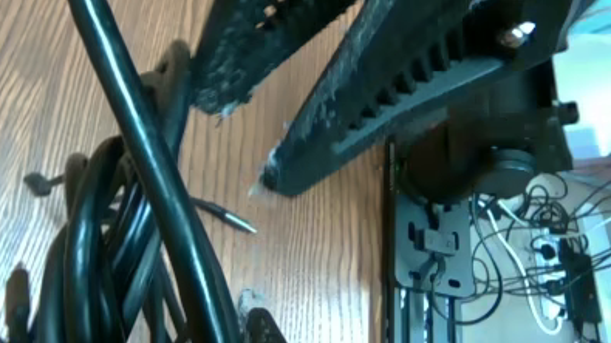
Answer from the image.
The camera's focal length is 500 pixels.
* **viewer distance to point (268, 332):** 3.2 in.
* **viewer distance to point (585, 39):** 12.2 in.
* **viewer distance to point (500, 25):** 4.9 in.
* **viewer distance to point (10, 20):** 14.9 in.
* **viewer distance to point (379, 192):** 17.9 in.
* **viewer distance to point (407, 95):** 4.9 in.
